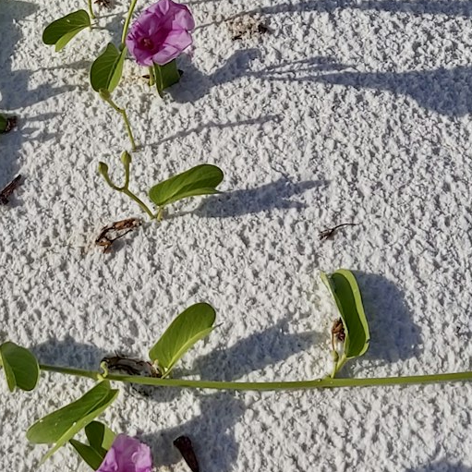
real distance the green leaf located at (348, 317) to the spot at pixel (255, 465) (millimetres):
105
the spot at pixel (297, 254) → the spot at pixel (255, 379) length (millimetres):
88
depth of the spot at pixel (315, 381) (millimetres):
1031
